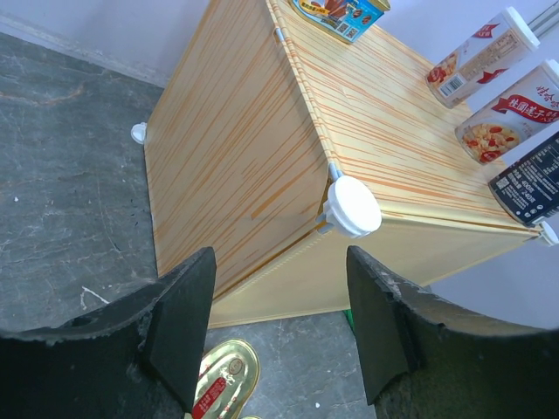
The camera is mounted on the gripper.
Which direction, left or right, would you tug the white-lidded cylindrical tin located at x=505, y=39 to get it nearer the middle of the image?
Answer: left
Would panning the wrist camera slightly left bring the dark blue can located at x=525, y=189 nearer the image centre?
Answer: no
